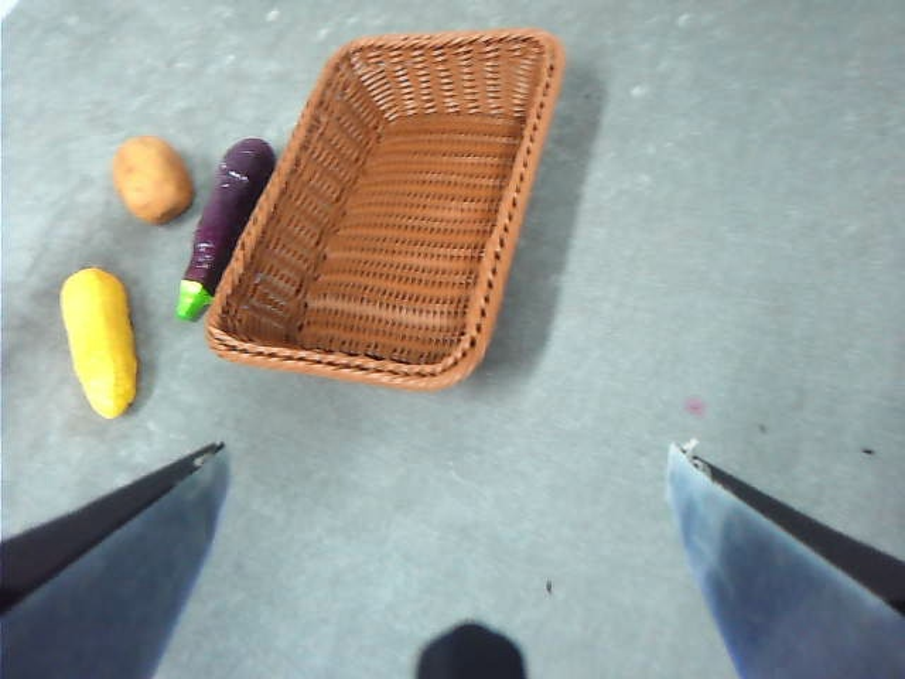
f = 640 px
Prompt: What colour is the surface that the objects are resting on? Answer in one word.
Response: Grey

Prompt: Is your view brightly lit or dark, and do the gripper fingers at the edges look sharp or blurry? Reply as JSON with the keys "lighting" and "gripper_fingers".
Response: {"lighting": "bright", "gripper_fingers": "blurry"}

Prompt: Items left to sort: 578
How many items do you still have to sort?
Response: 578 items

Prompt: How far in front of the end effector tip, along its axis, is the basket near 396,205? [metres]
Response: 0.391 m

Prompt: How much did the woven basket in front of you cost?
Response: I can't tell the basket's price from a photo.

Prompt: Is the basket near 396,205 on the left or right of the gripper as seen in the photo?
Response: left

